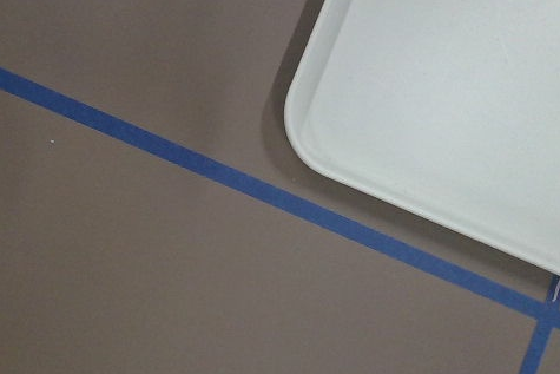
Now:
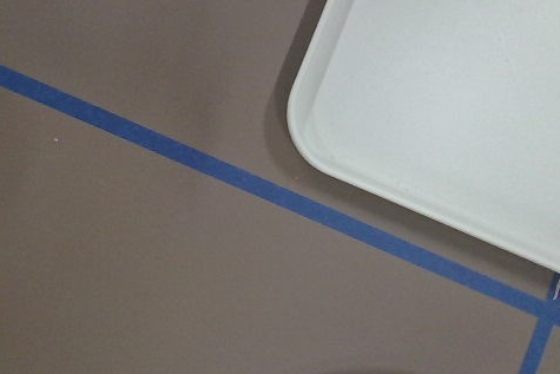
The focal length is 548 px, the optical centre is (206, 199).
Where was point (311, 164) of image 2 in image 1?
[308, 165]
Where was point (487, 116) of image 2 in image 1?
[486, 116]
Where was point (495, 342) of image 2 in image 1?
[494, 344]
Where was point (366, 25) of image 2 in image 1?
[363, 25]
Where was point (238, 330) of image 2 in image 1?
[235, 332]
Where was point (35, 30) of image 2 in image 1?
[31, 31]
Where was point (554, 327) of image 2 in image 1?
[553, 329]
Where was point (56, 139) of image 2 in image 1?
[52, 141]
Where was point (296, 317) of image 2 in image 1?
[293, 319]
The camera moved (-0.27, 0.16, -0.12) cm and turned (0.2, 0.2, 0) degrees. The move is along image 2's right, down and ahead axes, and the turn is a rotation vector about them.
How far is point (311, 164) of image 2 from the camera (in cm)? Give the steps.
Same point in image 1: (308, 165)
Lens distortion: small
Corrected for the turn = (308, 165) rotated by (-0.2, -0.2, 0) degrees = (306, 167)
Disparity in x = 306 - 311 = -5 px, too small to triangulate
Estimated depth: about 28.4 cm
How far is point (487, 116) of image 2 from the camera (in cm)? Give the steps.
Same point in image 1: (486, 116)
Lens distortion: small
Corrected for the turn = (486, 116) rotated by (-0.2, -0.2, 0) degrees = (483, 118)
Disparity in x = 483 - 487 = -4 px, too small to triangulate
Estimated depth: about 30.4 cm
